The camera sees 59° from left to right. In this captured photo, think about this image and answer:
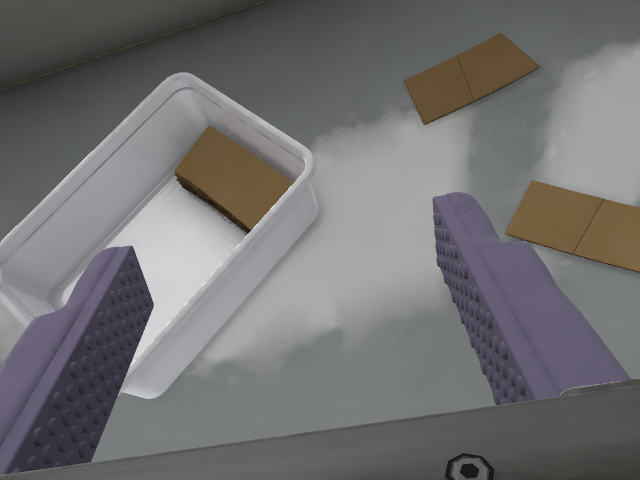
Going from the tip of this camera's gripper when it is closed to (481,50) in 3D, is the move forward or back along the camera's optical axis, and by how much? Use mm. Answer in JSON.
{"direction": "forward", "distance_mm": 426}

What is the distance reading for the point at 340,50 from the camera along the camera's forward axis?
2.013ft

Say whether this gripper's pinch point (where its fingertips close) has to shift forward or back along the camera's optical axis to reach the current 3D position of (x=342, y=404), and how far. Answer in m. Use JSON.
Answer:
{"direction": "forward", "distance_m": 0.312}

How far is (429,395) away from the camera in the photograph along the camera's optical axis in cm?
45.5

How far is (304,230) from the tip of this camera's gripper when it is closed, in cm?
37.3

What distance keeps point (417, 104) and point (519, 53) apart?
11.5cm

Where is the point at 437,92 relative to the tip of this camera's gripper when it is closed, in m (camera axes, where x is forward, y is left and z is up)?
(0.414, -0.126, 0.151)

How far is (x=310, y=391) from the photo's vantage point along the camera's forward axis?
0.473 m

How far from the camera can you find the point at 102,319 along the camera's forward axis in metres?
0.124

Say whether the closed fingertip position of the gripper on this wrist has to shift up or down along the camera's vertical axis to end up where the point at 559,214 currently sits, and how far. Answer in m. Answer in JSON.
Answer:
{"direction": "up", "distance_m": 0.026}

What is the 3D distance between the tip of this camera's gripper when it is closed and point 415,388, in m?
0.339

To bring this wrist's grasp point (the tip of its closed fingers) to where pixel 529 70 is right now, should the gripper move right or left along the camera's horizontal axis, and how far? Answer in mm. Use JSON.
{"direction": "right", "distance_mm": 215}

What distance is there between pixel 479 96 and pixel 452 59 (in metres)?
0.054

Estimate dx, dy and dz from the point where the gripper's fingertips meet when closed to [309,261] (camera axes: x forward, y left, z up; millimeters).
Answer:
(368, 1, -16)

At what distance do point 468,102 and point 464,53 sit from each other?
2.42 inches

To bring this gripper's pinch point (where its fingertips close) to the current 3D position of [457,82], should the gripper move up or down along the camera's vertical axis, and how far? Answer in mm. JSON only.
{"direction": "up", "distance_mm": 161}

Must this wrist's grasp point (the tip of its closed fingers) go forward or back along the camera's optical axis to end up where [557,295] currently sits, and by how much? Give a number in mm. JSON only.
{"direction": "back", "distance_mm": 52}

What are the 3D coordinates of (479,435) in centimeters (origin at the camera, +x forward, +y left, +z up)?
(6.1, -1.7, -2.1)

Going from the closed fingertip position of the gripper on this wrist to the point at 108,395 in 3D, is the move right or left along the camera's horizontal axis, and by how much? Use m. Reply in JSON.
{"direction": "left", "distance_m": 0.037}

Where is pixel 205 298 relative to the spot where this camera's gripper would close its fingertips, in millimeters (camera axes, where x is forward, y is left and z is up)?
(282, 79, -42)
